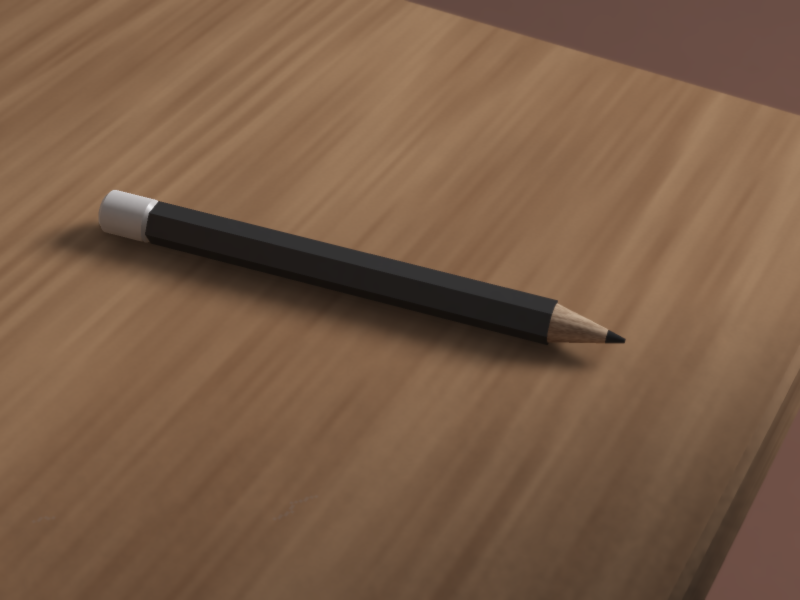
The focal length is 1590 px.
closest to lens, the pencil seen at (348, 271) or the spot at pixel (411, 30): The pencil seen at (348, 271)
camera range to the spot at pixel (455, 213): 38.0 cm
Euclidean the spot at pixel (455, 213)–the pencil seen at (348, 271): 4.3 cm
